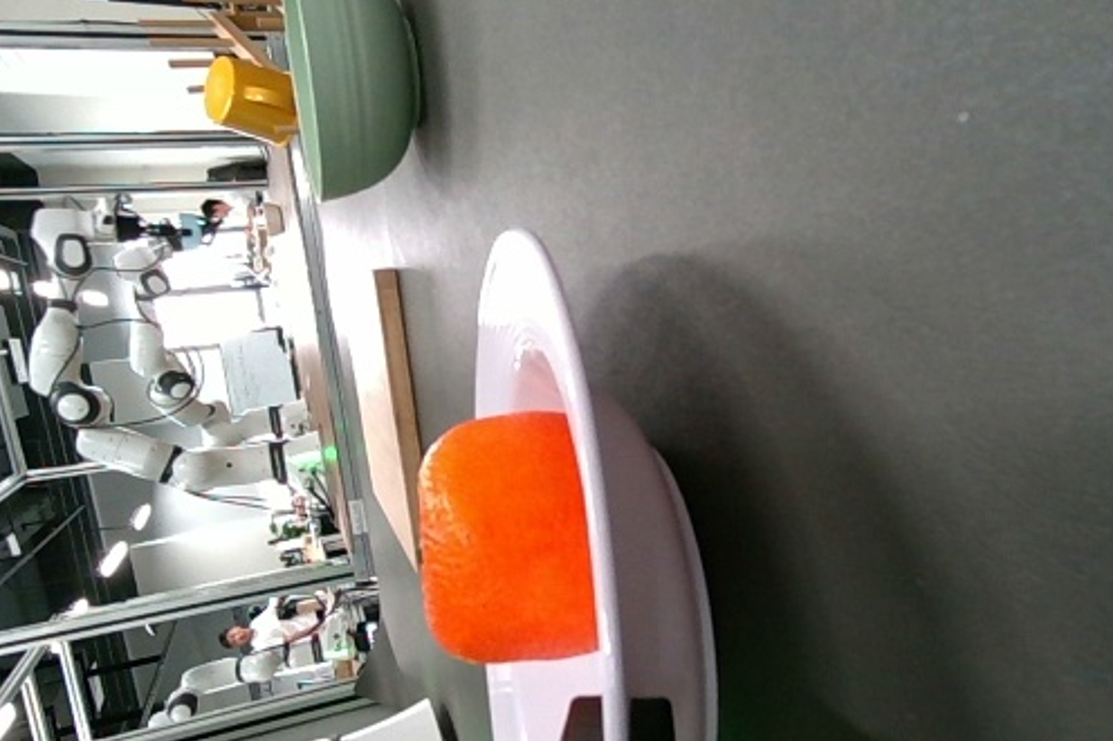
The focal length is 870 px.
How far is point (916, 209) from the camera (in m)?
0.132
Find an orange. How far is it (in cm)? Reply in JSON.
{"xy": [501, 486], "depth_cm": 19.6}
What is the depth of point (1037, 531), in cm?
12.0
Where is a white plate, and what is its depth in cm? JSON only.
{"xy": [654, 620], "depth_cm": 16.0}
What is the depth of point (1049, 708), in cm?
12.3
